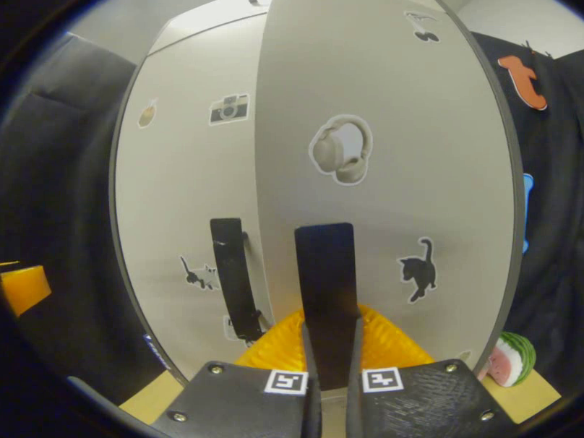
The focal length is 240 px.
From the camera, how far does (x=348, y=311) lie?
4.56 inches

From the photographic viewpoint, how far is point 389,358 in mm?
77

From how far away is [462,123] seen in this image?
12.8 cm

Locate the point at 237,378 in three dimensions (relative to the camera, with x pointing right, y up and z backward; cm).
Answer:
(-2.4, -6.6, -6.5)

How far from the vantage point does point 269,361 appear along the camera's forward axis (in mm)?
85

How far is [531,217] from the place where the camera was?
29.0 centimetres

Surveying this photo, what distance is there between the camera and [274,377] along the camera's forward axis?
6.7cm

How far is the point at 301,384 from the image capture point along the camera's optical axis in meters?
0.062

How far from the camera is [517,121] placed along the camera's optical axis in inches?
10.44

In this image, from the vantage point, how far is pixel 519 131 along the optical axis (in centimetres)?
26.9
